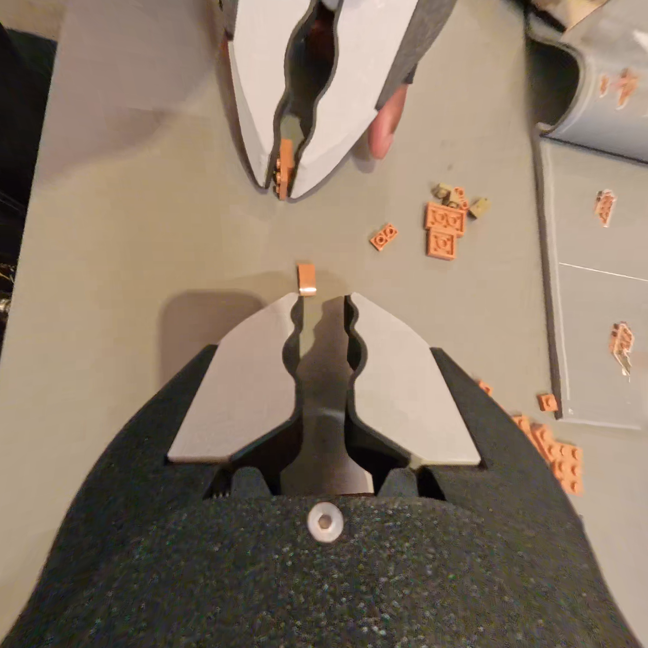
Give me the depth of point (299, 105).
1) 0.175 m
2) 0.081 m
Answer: 1
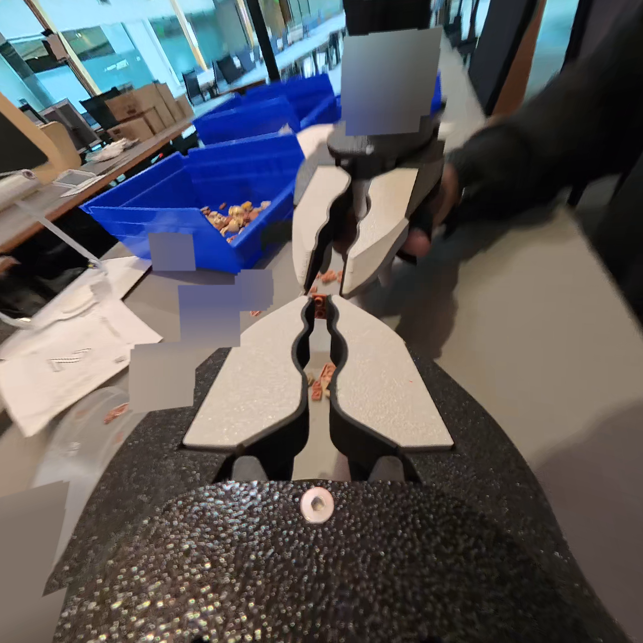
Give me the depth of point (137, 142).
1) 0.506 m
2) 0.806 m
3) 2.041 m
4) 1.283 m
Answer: 3
